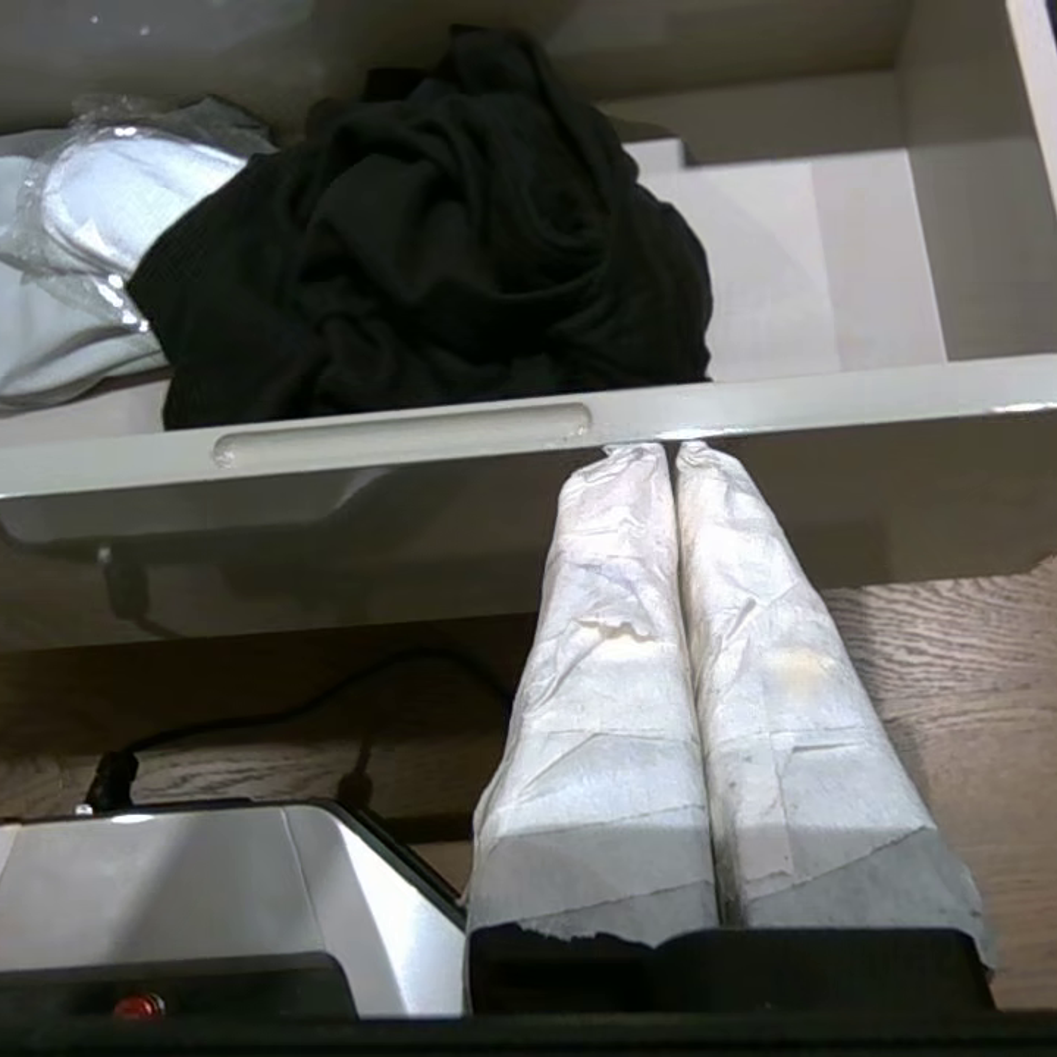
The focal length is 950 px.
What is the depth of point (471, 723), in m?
0.860
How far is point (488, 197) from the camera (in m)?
0.392
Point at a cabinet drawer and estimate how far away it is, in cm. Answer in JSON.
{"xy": [952, 420], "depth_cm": 29.8}
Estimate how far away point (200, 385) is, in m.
0.437
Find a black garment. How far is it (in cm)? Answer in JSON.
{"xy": [436, 259], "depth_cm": 39.3}
